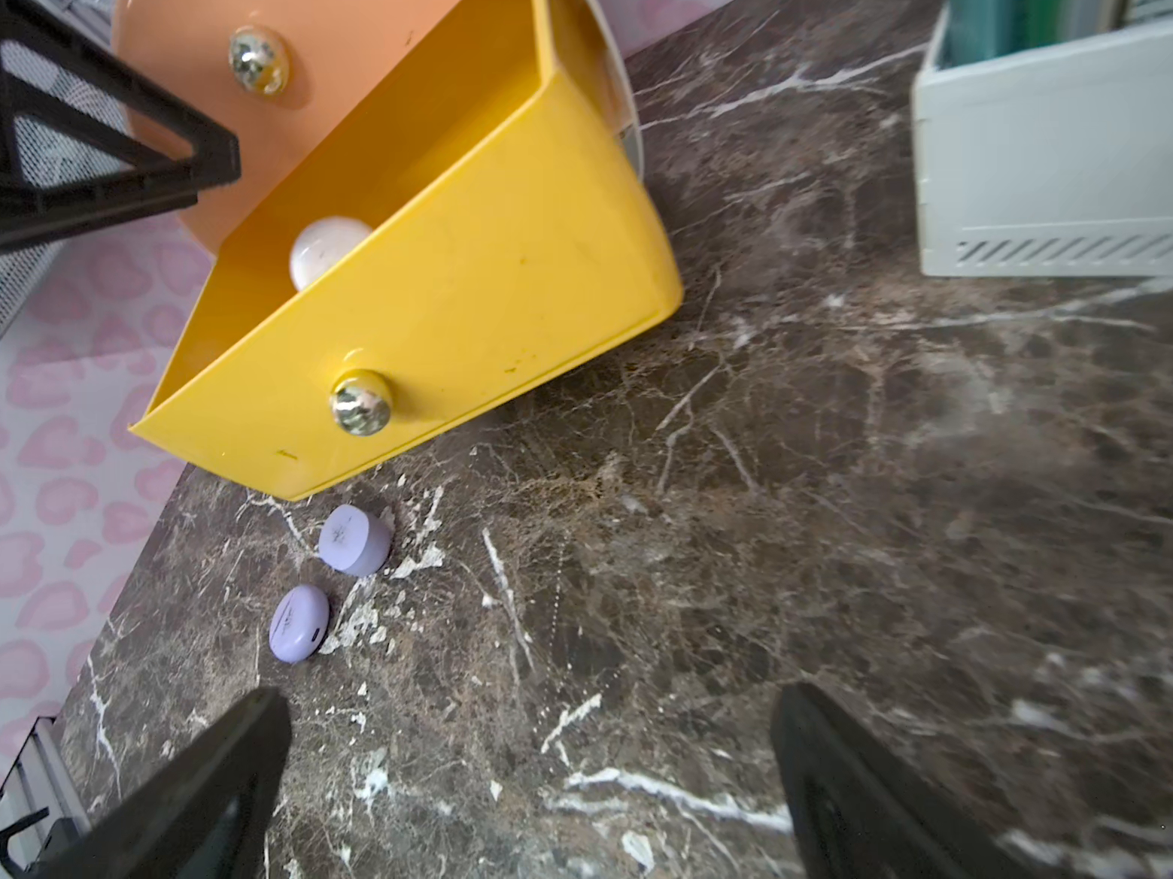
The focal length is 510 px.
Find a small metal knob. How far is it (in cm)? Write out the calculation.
Position in the image: (360, 401)
Opposite edges: (330, 403), (391, 403)
Span in pixels = 391 - 330 = 61 px
True span ≈ 2.1 cm
Distance = focal length × true span / span in pixels = 510 × 2.1 / 61 = 17.6 cm
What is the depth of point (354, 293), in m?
0.16
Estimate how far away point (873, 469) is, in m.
0.20
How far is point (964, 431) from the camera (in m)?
0.19
